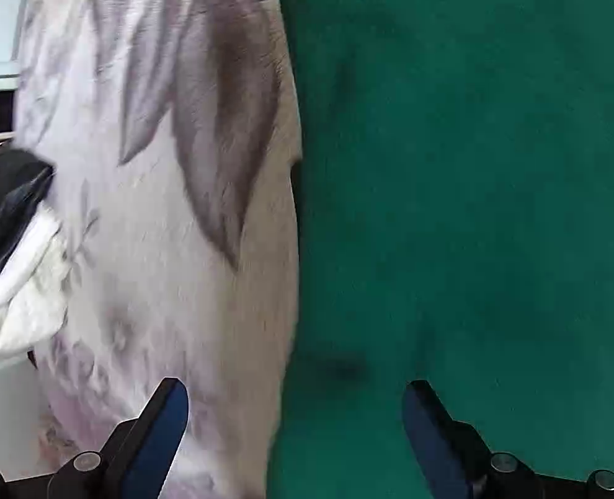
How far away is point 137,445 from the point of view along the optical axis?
80mm

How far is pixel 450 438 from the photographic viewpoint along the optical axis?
0.283 feet

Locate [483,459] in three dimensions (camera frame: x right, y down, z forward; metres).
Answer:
(0.042, 0.048, 0.074)

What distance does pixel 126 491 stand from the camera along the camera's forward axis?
0.066 metres

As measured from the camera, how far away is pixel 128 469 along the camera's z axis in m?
0.070

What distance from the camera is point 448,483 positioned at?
0.078 m

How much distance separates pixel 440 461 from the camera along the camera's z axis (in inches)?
3.34

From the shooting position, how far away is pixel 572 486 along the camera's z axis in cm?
6.2

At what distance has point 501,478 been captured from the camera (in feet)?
0.216

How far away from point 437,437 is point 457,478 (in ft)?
0.053

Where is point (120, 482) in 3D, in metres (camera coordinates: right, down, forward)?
(-0.041, 0.050, 0.066)

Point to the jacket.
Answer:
[533,162]
